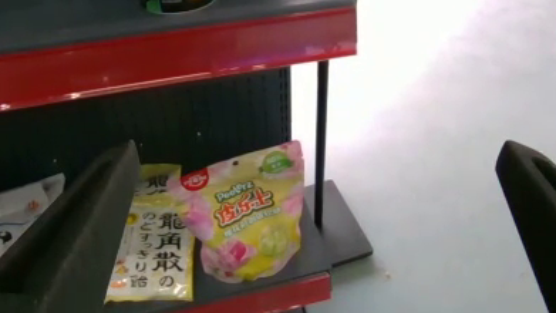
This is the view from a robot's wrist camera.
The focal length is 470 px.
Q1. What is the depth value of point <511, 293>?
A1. ~137.3 cm.

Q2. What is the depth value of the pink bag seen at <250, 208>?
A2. ~63.5 cm.

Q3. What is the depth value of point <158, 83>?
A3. ~38.0 cm.

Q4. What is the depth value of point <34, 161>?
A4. ~80.6 cm.

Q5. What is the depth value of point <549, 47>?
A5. ~236.9 cm.

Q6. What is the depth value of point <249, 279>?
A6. ~69.7 cm.

